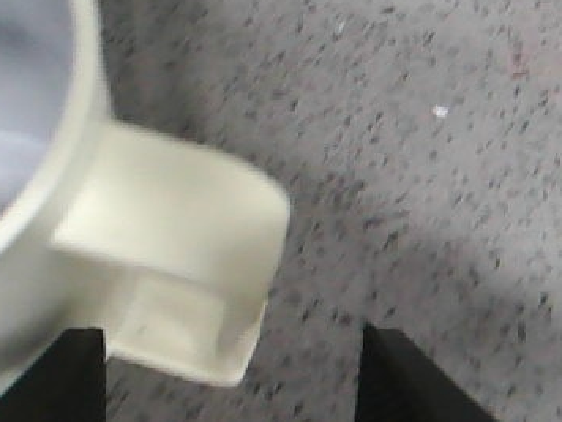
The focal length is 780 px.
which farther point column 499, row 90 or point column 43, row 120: point column 499, row 90
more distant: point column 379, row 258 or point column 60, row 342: point column 379, row 258
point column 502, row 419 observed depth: 178 millimeters
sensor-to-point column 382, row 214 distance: 194 millimeters
